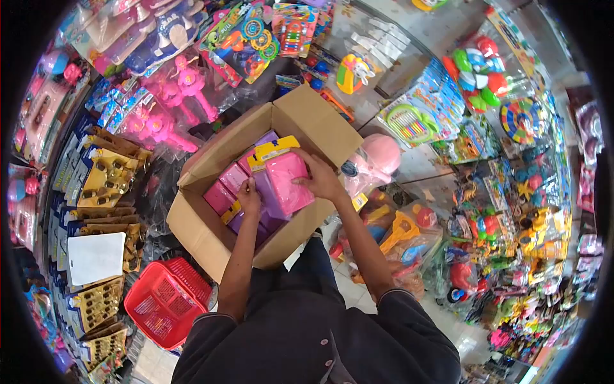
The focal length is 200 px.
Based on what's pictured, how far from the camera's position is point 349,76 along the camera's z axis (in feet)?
1.981

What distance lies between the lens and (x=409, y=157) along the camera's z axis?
1232mm

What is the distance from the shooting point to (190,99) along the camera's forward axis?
22.41 inches

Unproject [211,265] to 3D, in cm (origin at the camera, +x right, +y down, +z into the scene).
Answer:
(-32.9, 22.9, 57.3)

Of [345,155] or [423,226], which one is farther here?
[423,226]

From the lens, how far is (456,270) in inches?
52.28

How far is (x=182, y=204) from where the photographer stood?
1.792 feet

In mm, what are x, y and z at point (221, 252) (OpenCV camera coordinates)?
(-276, 171, 558)

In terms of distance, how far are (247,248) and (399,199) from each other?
5.083ft

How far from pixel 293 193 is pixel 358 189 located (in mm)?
486

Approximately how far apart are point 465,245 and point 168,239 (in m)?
2.012

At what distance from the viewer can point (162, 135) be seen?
16.89 inches

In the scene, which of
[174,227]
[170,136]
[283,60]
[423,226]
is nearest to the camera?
[170,136]

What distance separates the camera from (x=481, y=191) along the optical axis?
704 millimetres

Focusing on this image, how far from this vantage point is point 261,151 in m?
0.502

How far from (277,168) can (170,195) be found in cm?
75.5

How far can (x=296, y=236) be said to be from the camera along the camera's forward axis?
0.657m

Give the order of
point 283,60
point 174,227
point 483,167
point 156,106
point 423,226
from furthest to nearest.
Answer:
point 423,226
point 283,60
point 483,167
point 174,227
point 156,106

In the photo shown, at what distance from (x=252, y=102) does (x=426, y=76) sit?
0.782 m

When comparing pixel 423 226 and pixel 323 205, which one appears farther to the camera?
pixel 423 226

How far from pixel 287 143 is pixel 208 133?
1.068 m

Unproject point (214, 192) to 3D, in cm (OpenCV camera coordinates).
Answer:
(-40.1, -2.3, 76.4)

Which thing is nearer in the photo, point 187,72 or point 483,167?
point 187,72
